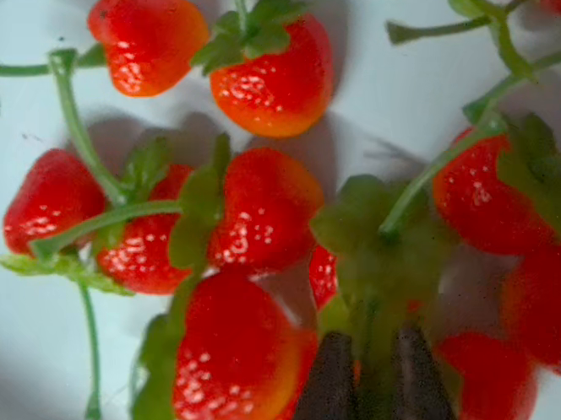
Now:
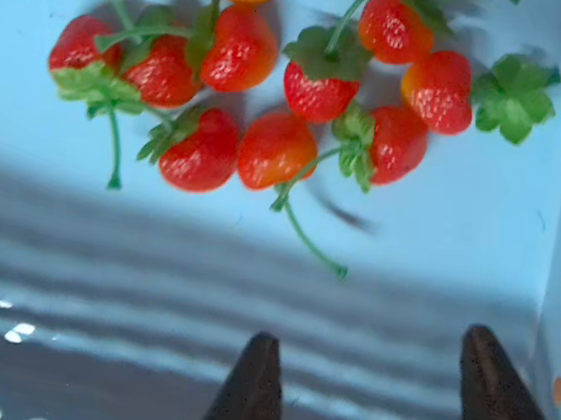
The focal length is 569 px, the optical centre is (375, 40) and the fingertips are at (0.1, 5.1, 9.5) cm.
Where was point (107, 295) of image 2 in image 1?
out of view
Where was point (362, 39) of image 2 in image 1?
[438, 213]
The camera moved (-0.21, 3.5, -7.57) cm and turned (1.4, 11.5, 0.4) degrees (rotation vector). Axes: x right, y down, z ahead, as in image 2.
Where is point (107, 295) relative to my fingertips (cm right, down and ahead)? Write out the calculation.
Match in image 1: out of view, so can't triangulate
Estimated depth: about 19.2 cm
Right of the camera: about -9.0 cm
Down from the camera: about 8.1 cm
From the fingertips = (right, down, depth) - fingertips = (-9.0, 8.1, 19.2) - (0.1, 5.1, 9.5) = (-9.1, 3.0, 9.7) cm
Would closing now pinch that exact spot? no
